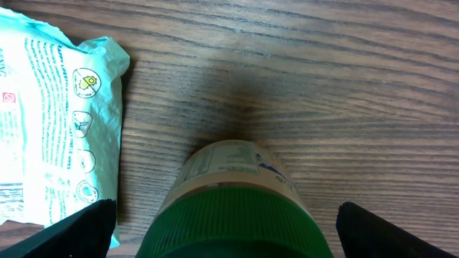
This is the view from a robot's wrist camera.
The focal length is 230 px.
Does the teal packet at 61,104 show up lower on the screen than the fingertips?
no
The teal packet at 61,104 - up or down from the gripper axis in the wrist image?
up
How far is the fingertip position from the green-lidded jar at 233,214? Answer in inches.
1.4
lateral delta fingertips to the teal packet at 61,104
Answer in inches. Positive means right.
-3.0
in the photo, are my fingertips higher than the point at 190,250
yes
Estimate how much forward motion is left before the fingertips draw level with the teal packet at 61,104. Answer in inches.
1.2
